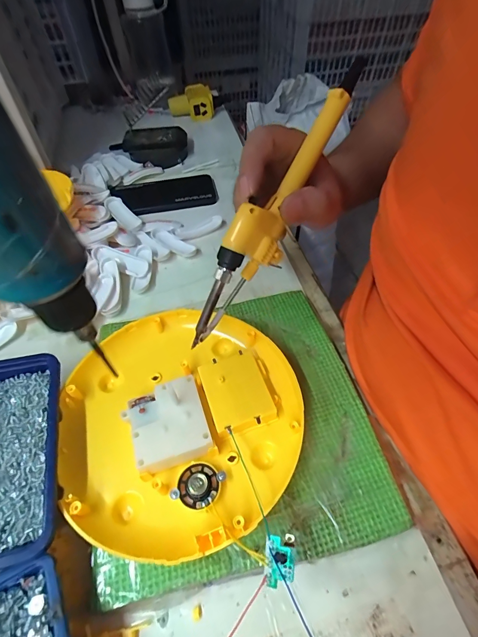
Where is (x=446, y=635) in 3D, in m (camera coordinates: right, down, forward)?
(0.126, 0.193, 0.197)

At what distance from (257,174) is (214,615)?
0.29 m

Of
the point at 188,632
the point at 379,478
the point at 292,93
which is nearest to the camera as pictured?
the point at 188,632

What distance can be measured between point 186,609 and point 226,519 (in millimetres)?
62

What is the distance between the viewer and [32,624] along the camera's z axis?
17.7 centimetres

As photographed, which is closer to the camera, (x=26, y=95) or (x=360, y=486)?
(x=360, y=486)

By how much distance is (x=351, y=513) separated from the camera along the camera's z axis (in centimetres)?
22.5

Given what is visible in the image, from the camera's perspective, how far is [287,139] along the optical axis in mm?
235

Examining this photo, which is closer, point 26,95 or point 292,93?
point 26,95

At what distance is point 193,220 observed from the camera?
0.46 meters

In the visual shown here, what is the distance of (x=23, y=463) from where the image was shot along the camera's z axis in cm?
22.2

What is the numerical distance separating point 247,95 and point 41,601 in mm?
2363

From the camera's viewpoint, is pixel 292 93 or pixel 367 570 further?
pixel 292 93

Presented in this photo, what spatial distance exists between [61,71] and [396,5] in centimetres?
139.2

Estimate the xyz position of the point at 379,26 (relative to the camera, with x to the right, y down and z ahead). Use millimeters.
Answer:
(607, -1261, 1402)

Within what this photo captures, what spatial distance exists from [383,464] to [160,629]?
18.3 centimetres

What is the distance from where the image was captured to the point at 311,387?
283 mm

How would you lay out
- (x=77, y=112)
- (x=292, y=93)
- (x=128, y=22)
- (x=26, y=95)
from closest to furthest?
(x=26, y=95), (x=128, y=22), (x=77, y=112), (x=292, y=93)

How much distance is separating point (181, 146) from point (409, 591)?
62.6cm

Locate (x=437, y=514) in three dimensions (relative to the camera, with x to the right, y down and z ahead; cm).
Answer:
(14.5, 14.3, 23.7)

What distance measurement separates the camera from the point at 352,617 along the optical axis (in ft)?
0.66

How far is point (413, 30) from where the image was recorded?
141.9 centimetres

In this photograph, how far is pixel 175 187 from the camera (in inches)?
19.95
